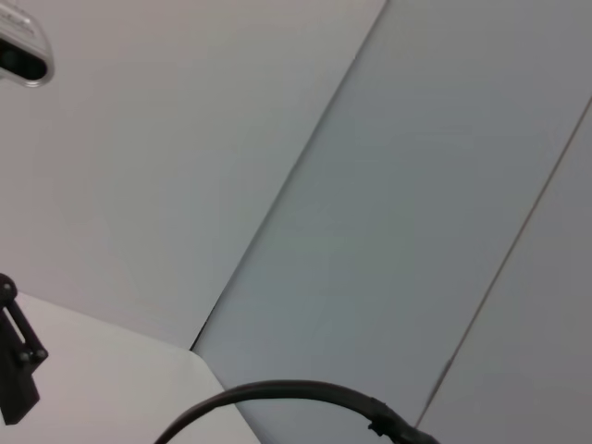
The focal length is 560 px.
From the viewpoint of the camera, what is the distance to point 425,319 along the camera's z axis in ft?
1.893

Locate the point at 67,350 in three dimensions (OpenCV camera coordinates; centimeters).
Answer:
(-25.6, 13.8, 61.5)

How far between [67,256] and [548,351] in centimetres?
56.3

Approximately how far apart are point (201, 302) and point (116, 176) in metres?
0.228

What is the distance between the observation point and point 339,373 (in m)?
0.630

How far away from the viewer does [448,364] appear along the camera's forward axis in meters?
0.538

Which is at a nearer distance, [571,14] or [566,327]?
[566,327]

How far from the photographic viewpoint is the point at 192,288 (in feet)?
2.690

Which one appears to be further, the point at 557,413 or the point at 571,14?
the point at 571,14

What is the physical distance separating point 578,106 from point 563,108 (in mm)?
14

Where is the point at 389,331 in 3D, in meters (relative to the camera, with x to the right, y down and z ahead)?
(0.094, 0.116, 0.603)

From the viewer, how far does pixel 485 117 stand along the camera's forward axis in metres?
0.623

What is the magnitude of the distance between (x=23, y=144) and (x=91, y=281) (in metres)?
0.193

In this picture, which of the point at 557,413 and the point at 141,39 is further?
the point at 141,39

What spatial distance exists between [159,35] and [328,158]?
0.902ft

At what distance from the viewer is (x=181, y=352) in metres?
0.802

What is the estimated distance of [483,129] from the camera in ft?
2.032

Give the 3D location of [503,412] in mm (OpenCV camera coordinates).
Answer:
(171, 161, 481)

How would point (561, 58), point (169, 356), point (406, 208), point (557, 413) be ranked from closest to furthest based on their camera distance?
point (557, 413)
point (561, 58)
point (406, 208)
point (169, 356)

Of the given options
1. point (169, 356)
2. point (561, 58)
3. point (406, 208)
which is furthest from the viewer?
point (169, 356)

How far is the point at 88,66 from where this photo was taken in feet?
2.188

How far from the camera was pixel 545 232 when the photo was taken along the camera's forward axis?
0.519 m

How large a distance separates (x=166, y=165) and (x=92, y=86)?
132 mm
